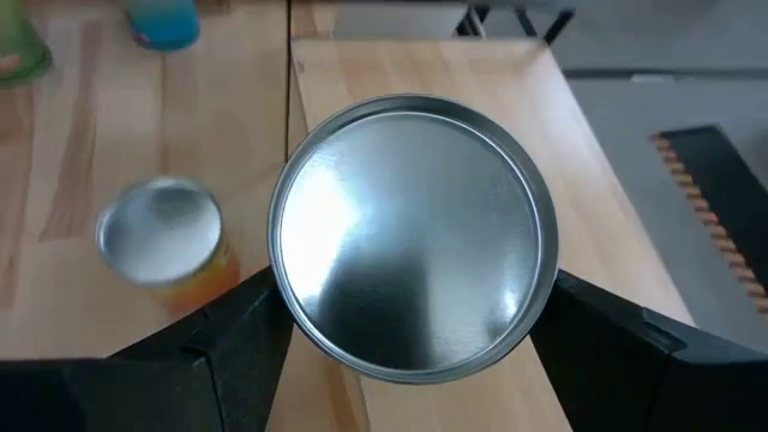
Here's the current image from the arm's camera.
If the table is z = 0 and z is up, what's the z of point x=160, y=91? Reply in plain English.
Its height is 0.0 cm.
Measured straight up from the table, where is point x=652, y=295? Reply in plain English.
It's 14.5 cm up.
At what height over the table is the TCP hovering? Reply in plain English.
The tips are 22.7 cm up.
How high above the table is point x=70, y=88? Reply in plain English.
Its height is 0.0 cm.
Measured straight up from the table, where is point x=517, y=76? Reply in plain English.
It's 14.6 cm up.
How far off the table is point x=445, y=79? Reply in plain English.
It's 14.5 cm up.
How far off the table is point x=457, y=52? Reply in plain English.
It's 14.5 cm up.
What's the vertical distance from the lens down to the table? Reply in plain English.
It's 32.8 cm up.
